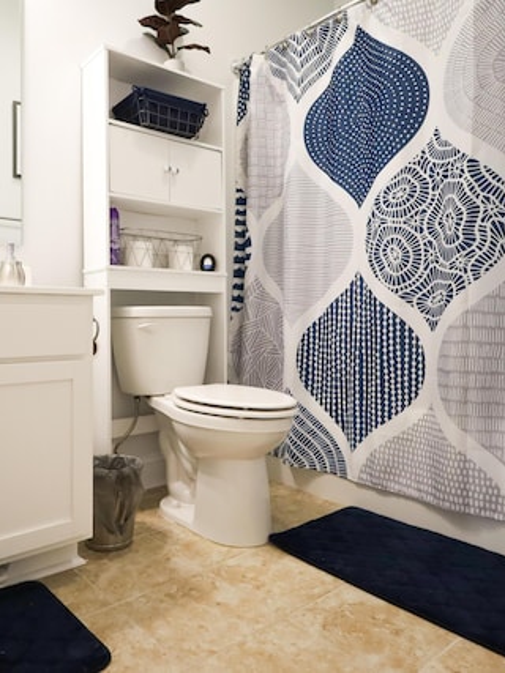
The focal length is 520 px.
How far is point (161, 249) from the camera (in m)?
2.152
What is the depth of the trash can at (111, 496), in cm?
164.7
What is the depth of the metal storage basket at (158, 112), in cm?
203.5
